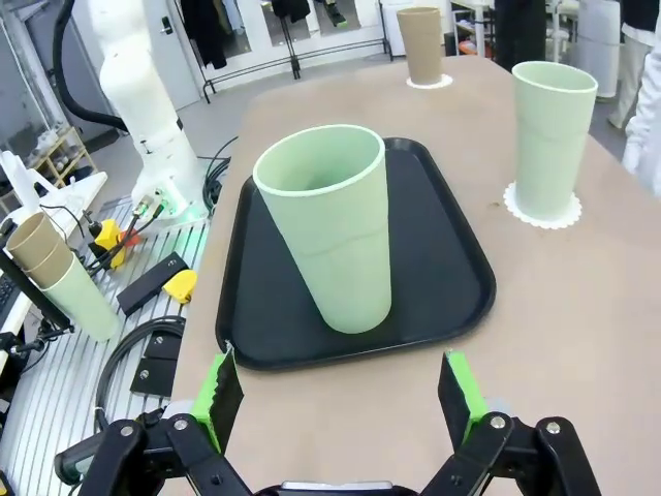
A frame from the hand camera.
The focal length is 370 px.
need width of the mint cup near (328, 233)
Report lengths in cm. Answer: 7.3 centimeters.
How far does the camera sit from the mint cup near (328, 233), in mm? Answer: 227 millimeters.
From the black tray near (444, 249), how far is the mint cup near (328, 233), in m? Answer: 0.182 meters.
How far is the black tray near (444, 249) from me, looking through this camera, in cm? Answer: 36.8 centimeters.
